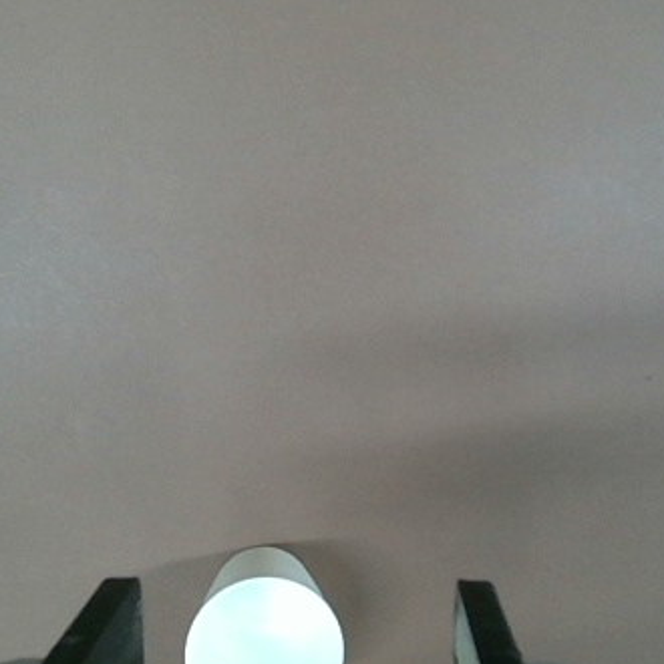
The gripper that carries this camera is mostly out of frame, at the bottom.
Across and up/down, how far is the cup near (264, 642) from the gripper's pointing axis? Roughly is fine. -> 3 centimeters to the left, then 10 centimeters down
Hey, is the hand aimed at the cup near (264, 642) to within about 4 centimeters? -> nope
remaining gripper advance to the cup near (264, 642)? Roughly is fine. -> 20 centimeters
